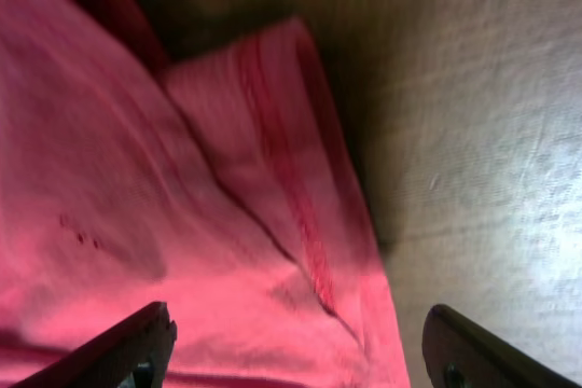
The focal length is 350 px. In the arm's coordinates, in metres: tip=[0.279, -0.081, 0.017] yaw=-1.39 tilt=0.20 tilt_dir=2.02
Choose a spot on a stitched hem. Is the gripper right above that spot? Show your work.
Stitched hem: pixel (301, 205)
Going straight down, the gripper lands at: (311, 265)
Gap right in the picture ≈ -0.003 m
Gap up in the picture ≈ 0.022 m
Picture right, in the arm's axes = (cos(yaw), sin(yaw)) = (cos(-1.39), sin(-1.39)) = (0.180, -0.984)
Picture up, in the arm's axes = (-sin(yaw), cos(yaw)) = (0.984, 0.180)
Move = gap right × picture right + gap up × picture up = -0.003 × (0.180, -0.984) + 0.022 × (0.984, 0.180) = (0.021, 0.007) m
Target = tip + move = (0.279, -0.081) + (0.021, 0.007) = (0.300, -0.074) m
Length of the move = √(0.021² + 0.007²) = 0.022 m
Lined up (within 0.02 m)? 0.022 ≥ 0.02, so no
